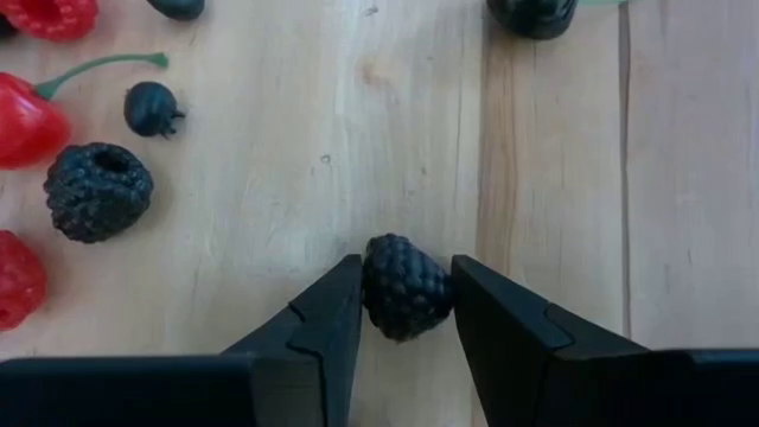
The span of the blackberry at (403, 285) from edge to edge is 1.0 in.
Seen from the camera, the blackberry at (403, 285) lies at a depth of 3.8 in.
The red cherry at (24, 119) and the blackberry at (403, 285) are 4.1 in apart.
